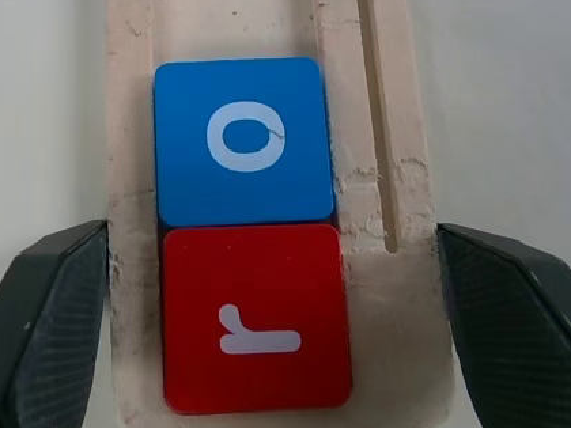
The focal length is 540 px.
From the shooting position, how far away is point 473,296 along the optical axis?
0.293 ft

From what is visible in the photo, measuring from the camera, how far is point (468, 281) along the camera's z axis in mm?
91

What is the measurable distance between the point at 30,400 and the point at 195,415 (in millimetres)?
33

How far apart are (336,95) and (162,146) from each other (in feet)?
0.115

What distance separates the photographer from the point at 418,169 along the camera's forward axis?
0.105 m

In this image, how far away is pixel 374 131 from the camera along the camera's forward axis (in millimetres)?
105

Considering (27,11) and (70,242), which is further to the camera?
(27,11)

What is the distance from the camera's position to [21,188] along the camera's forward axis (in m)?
0.108

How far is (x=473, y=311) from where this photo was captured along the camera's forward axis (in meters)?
0.089

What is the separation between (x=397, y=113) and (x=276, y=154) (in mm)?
26

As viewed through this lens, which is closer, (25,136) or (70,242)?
(70,242)

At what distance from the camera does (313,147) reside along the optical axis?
0.323ft

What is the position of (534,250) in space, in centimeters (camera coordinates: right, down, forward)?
(3.7, 0.5, 8.2)

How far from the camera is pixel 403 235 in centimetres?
10.2

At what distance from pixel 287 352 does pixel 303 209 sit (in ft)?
0.081

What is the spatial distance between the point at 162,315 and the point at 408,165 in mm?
54

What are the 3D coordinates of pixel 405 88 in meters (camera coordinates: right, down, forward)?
(0.023, -0.025, 0.107)

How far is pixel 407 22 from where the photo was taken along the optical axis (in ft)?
0.360

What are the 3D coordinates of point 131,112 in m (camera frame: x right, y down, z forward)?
(-0.029, -0.019, 0.098)

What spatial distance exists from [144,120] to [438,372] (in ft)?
0.231
